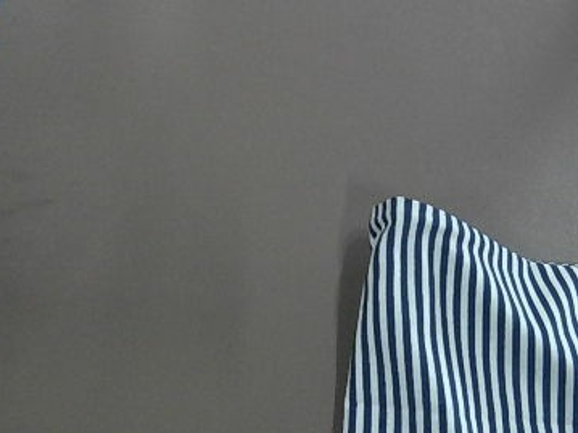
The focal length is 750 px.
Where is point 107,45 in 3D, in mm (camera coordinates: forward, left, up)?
(361, 85, 80)

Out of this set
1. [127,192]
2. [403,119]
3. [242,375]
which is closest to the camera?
[242,375]

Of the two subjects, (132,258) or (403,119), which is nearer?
(132,258)

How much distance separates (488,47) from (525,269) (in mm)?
119

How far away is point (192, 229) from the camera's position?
33.1cm

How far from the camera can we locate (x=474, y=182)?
0.35 metres

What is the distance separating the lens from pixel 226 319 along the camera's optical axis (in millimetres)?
318

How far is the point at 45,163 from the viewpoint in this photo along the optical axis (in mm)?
338

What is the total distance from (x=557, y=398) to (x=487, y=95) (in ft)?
0.49

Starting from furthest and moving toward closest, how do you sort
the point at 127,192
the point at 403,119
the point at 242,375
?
1. the point at 403,119
2. the point at 127,192
3. the point at 242,375

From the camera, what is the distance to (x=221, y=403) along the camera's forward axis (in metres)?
0.31

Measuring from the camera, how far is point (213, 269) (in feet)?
1.07

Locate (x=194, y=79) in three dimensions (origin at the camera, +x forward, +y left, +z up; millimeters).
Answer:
(358, 44, 64)

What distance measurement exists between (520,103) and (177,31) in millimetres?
171

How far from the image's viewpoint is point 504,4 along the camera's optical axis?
38.6 cm

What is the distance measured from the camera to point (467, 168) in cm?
35.0

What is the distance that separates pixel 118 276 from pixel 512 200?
7.15 inches

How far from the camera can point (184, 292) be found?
0.32m

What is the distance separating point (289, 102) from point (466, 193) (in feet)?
0.31

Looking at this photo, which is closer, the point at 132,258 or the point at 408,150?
the point at 132,258

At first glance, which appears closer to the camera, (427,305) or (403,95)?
(427,305)

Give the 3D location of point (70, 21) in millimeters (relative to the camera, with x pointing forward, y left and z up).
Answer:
(365, 103, 92)

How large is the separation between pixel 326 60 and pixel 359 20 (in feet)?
0.10
